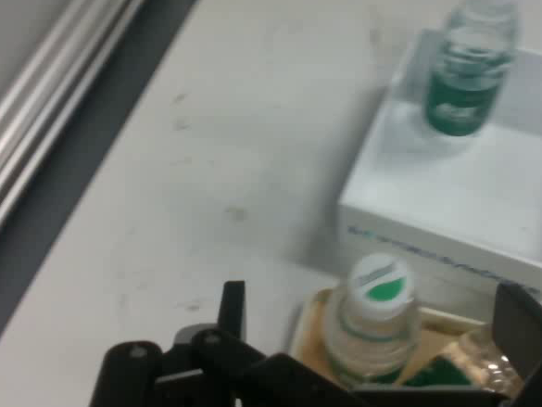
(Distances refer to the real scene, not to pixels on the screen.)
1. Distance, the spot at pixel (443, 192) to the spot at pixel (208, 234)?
approx. 22.1cm
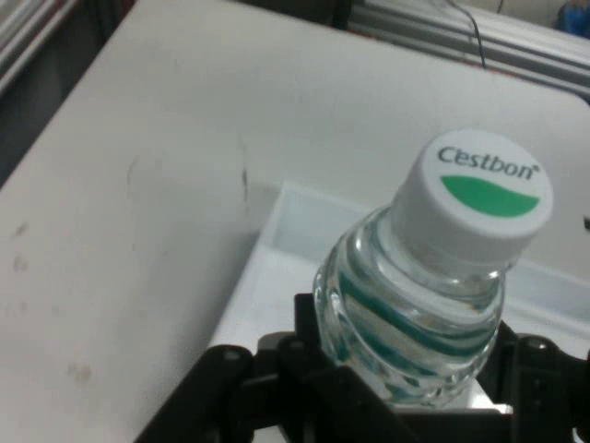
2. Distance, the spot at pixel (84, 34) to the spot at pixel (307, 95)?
approx. 35.2cm
